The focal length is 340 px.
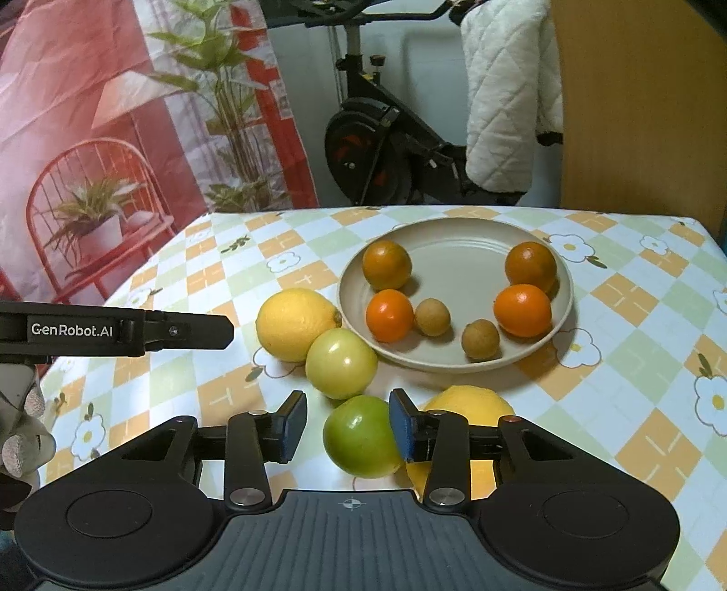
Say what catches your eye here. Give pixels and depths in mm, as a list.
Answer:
- plate (459, 236): 326 mm
- green apple (361, 436): 138 mm

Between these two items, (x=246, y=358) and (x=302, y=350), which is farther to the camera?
(x=246, y=358)

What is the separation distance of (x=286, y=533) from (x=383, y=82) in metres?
1.545

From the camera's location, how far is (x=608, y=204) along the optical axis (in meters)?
0.418

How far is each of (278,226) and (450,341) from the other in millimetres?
336

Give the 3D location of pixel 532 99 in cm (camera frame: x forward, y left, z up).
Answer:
(50.1, -37.0, 43.9)

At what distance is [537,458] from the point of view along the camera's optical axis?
7.2 centimetres

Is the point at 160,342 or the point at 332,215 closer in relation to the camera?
the point at 160,342

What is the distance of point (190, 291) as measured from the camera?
1.320 ft

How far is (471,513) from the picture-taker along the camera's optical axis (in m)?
0.052

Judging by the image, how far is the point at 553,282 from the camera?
234 mm

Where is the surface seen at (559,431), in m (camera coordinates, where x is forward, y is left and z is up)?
(0.170, -0.129, -0.069)

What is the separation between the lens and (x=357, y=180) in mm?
1302

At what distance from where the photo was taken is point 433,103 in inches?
44.57

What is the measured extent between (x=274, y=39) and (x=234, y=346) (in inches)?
56.53

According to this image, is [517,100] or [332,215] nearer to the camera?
[332,215]

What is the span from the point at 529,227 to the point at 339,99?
1394mm

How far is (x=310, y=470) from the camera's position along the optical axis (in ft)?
0.647
